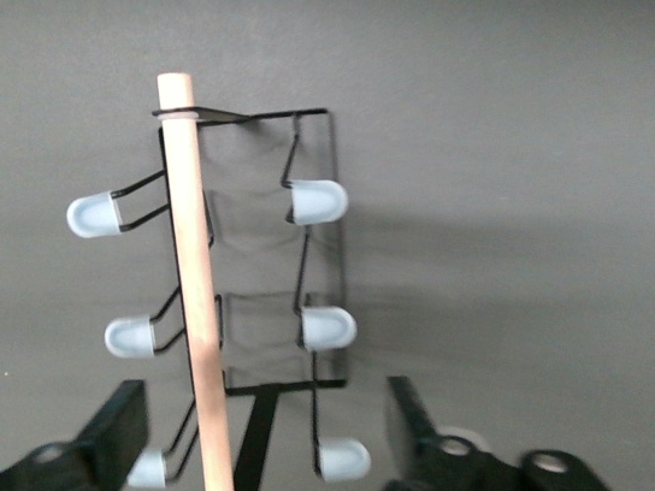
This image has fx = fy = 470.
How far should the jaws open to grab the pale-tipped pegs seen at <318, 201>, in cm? Probably around 2.5 cm.
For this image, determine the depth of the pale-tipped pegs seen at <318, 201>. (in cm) Approximately 21.4 cm.
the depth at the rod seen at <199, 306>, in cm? The camera is 20.2 cm from the rod seen at <199, 306>.
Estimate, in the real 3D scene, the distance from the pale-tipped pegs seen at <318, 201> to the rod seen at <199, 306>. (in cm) Straight line: 7.1 cm.
